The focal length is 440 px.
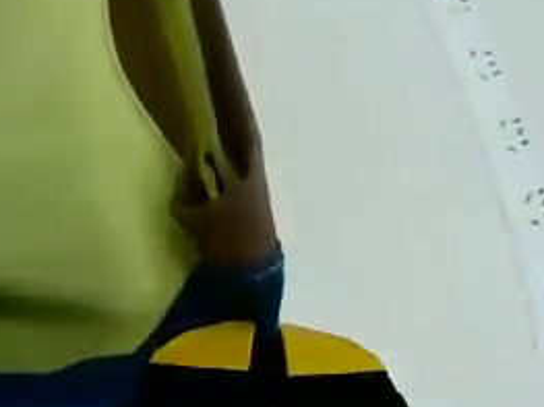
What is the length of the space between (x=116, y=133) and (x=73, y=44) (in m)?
0.036

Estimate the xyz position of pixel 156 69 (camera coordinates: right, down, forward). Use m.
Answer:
(-0.038, -0.043, 0.135)

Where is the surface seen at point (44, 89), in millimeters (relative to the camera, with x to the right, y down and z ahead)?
(-74, -34, 124)

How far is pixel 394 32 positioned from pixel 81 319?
17.6cm

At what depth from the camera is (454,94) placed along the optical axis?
195mm

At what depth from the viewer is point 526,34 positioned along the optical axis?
23.5cm

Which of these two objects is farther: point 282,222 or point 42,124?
point 282,222

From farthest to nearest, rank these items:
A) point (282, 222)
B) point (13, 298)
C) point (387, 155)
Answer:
1. point (387, 155)
2. point (282, 222)
3. point (13, 298)

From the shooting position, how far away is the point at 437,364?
0.165m

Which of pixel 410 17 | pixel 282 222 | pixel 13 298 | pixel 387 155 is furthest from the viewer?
pixel 410 17

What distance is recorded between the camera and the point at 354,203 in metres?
0.163

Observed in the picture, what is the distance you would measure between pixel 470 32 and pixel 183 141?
0.571 ft

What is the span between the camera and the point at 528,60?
22.8 cm

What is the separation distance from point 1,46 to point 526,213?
0.244m

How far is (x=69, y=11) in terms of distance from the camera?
0.130 metres

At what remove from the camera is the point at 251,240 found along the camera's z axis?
0.120 metres

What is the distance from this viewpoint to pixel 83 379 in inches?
4.55

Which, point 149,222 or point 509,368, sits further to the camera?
point 509,368

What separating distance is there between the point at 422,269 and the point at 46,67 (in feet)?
0.523

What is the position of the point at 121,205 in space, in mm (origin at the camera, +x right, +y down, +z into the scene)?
(-46, 2, 129)

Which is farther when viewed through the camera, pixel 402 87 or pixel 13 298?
pixel 402 87

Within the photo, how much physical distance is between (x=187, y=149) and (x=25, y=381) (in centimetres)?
9.0

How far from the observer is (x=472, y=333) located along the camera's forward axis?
0.571 ft
